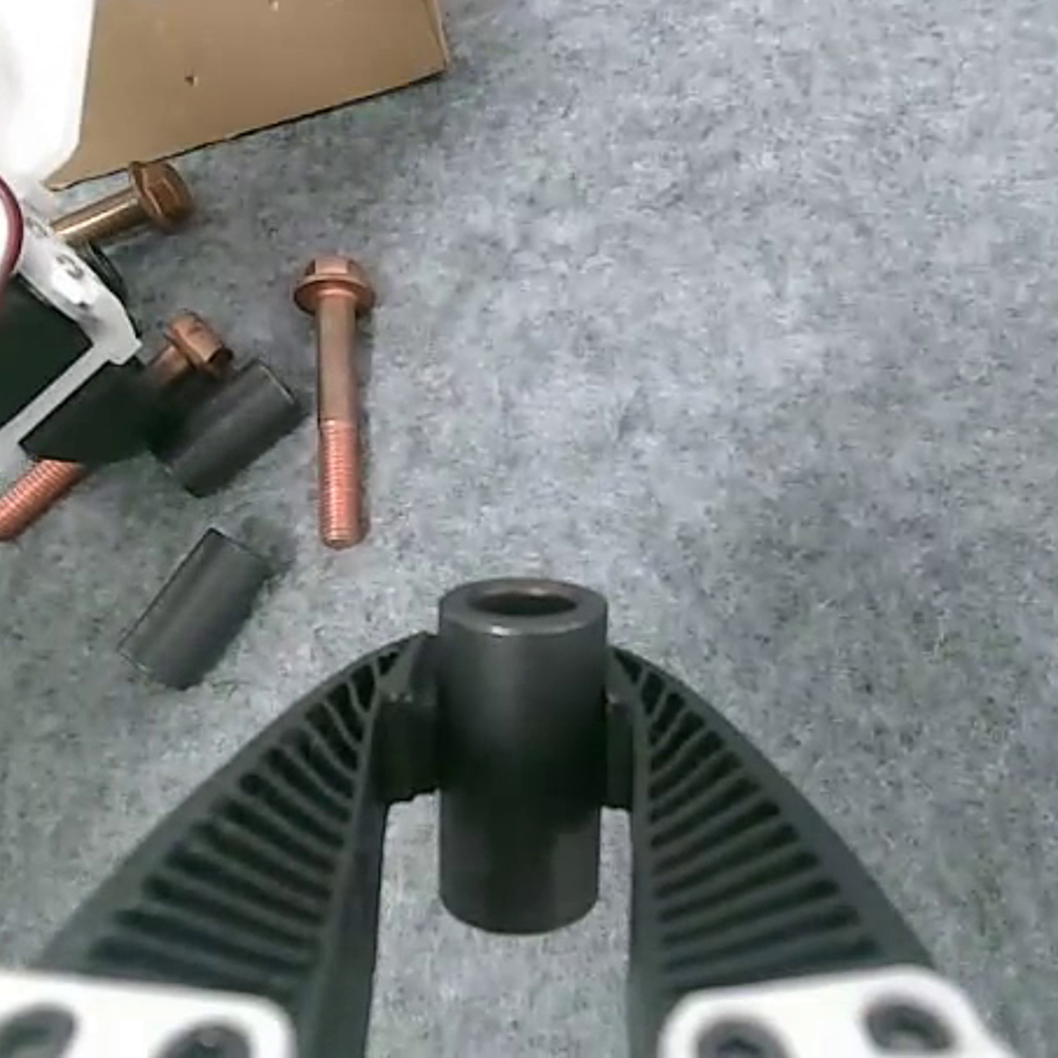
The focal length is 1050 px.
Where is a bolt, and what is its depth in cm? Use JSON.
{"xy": [332, 293], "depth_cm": 26.8}
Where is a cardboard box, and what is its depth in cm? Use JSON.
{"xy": [281, 31], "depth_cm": 26.8}
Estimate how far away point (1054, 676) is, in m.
0.222
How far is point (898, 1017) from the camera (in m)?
0.075
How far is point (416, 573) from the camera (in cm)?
24.9
